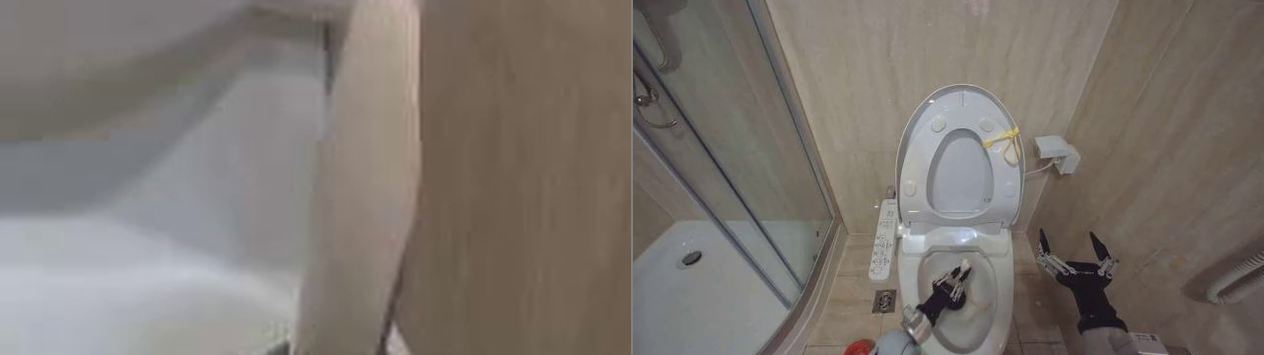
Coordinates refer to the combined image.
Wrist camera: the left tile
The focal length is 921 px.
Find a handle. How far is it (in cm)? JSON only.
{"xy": [364, 184], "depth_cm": 19.5}
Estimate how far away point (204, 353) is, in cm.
34.2
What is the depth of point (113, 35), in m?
0.331
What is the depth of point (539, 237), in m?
0.732
